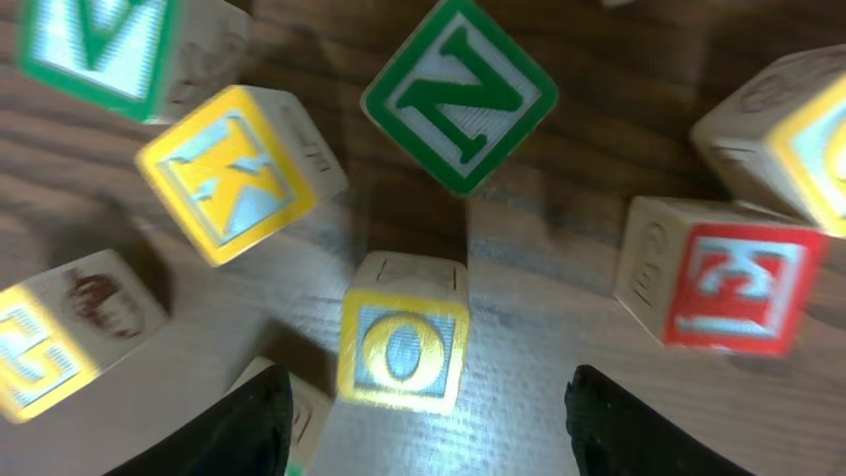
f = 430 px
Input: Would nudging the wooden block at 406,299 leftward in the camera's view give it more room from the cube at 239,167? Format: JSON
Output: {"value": "no"}
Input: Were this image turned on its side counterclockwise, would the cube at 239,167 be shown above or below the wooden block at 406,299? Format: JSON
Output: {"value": "below"}
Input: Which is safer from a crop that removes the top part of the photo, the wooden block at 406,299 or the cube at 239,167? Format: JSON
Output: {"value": "the wooden block"}
